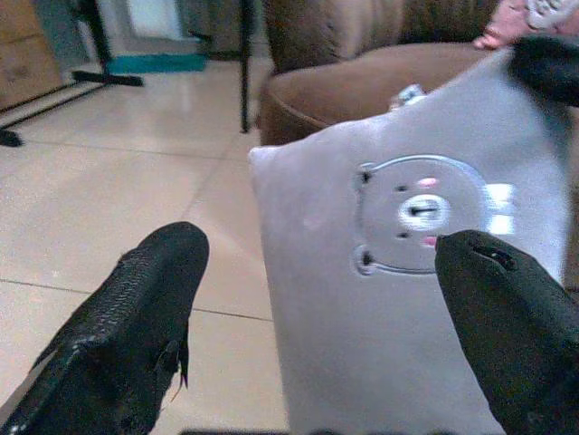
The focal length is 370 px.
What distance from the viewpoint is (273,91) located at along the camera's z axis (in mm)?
566

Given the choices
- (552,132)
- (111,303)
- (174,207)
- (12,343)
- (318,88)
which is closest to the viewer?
(111,303)

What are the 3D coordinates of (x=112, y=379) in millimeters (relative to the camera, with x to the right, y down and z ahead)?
(-30, 27, 61)

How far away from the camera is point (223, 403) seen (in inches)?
20.58

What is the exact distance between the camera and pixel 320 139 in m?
0.30

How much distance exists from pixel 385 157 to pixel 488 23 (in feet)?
2.31

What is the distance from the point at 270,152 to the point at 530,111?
0.738 feet

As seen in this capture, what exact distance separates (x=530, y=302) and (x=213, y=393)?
550mm

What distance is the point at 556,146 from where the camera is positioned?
0.659ft

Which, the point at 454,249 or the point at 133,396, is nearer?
the point at 133,396

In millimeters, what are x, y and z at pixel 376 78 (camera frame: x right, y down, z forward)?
(106, -181, 481)

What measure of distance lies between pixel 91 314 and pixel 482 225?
205 millimetres

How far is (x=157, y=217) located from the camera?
861 millimetres

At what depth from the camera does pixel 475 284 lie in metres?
0.08

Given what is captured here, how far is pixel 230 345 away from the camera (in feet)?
1.97

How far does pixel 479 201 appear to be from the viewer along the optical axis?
0.694 feet

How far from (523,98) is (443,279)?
15.6cm

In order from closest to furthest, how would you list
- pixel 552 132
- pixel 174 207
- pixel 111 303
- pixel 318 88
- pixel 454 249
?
pixel 111 303
pixel 454 249
pixel 552 132
pixel 318 88
pixel 174 207

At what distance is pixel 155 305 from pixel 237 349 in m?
0.56

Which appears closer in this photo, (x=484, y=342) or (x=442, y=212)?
(x=484, y=342)

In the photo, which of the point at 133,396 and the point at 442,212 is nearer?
the point at 133,396

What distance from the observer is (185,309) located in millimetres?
85

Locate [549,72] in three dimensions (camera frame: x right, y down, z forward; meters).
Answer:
(0.132, -0.076, 0.192)
